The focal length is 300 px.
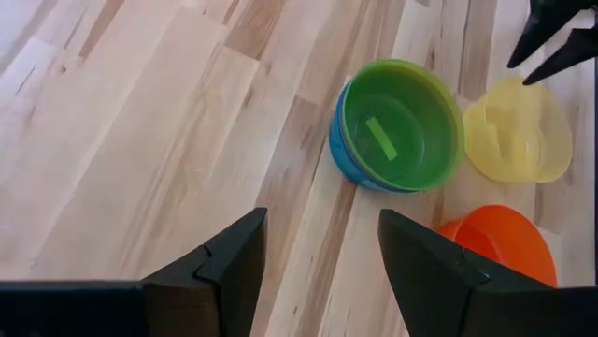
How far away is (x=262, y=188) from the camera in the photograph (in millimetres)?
273

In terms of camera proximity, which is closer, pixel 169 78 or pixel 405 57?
pixel 169 78

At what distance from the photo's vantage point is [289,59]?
31.2cm

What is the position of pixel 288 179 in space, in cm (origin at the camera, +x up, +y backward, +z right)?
(-0.7, -28.2, -1.2)

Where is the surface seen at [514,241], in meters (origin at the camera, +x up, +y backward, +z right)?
(-0.072, -0.306, 0.218)

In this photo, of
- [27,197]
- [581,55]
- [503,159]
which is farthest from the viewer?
[503,159]

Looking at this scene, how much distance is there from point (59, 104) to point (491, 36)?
50.0cm

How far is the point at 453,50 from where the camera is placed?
0.381m

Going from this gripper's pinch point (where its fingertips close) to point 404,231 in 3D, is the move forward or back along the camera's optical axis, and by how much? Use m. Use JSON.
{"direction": "back", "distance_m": 0.024}

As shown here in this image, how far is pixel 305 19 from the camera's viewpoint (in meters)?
0.330

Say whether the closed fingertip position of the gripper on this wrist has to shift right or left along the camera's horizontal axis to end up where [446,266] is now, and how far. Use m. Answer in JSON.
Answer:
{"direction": "right", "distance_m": 0.022}

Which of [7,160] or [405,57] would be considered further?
[405,57]

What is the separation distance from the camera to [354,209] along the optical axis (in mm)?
293

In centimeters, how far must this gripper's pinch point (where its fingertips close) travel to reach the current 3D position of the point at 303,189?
17.4

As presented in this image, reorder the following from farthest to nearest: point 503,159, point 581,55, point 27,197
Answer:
point 503,159
point 581,55
point 27,197

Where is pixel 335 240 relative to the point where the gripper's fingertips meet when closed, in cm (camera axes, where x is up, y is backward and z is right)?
(-4.4, -17.0, 2.2)

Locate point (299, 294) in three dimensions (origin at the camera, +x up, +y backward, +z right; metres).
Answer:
(-0.106, -0.260, -0.001)

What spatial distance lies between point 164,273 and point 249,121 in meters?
0.233

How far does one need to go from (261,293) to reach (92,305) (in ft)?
0.766

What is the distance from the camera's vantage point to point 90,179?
0.237m

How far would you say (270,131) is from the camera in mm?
288

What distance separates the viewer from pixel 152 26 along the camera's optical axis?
281mm

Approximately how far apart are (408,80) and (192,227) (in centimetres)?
23.4

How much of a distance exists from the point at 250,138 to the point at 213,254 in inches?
8.58

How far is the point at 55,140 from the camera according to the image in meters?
0.237

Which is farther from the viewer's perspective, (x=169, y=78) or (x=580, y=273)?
(x=580, y=273)

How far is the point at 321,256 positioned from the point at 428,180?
117 millimetres
